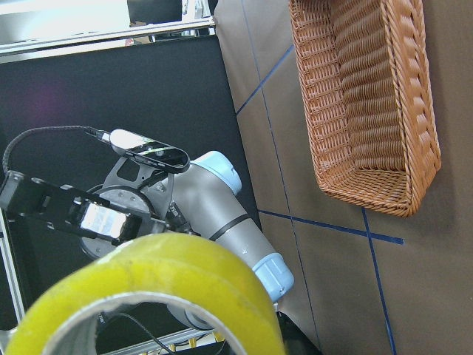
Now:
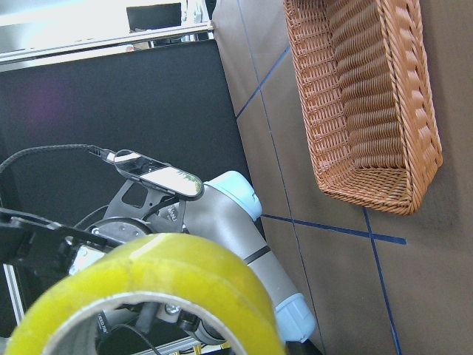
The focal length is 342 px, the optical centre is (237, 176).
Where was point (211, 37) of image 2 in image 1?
[211, 32]
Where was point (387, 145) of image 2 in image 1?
[388, 148]
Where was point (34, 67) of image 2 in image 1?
[35, 59]
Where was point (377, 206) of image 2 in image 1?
[376, 207]
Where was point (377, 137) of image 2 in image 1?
[378, 140]
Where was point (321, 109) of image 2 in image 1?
[324, 110]
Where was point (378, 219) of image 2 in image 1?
[376, 219]
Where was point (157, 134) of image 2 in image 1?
[157, 128]
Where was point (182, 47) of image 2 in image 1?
[183, 42]
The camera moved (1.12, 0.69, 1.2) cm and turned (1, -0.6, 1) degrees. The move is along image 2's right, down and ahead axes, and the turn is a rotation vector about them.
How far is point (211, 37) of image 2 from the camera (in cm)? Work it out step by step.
Match in image 1: (211, 32)
Lens distortion: small
Corrected for the turn = (211, 32) rotated by (-1, 0.6, -1) degrees = (212, 40)
Disparity in y = 40 - 37 = 3 px, too small to triangulate
Depth by eye: about 141.5 cm
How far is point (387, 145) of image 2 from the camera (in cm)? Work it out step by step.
Match in image 1: (388, 148)
Lens distortion: small
Corrected for the turn = (388, 148) rotated by (-1, 0.6, -1) degrees = (392, 151)
Disparity in y = 151 - 145 = 6 px, too small to triangulate
Depth by eye: about 47.1 cm
